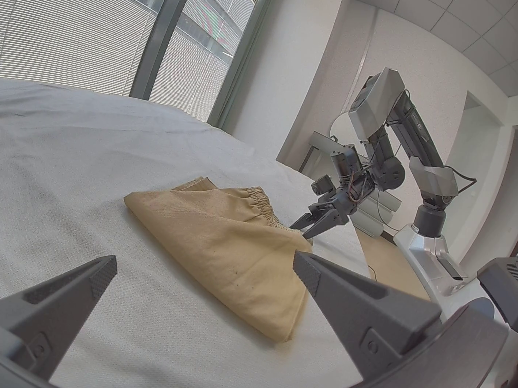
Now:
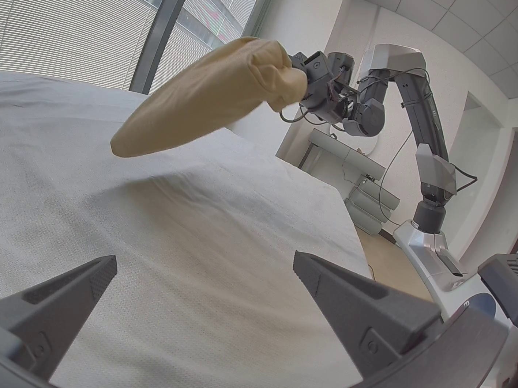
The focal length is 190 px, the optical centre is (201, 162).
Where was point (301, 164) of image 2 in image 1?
[302, 168]
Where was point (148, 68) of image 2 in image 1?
[148, 74]
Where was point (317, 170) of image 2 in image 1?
[317, 173]
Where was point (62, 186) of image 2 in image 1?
[65, 198]
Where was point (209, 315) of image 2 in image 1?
[210, 323]
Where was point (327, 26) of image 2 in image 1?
[326, 29]
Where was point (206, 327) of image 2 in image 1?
[207, 335]
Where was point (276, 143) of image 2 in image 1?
[277, 146]
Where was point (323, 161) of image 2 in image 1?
[324, 164]
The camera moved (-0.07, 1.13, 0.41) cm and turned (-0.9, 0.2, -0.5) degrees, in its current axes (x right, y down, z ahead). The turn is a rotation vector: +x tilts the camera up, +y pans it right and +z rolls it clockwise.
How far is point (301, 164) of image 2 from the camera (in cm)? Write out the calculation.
In image 1: (302, 168)
Lens distortion: too large to triangulate
Estimated depth ≈ 235.4 cm
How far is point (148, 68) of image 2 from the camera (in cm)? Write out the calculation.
In image 1: (148, 74)
Lens distortion: too large to triangulate
Estimated depth ≈ 130.1 cm
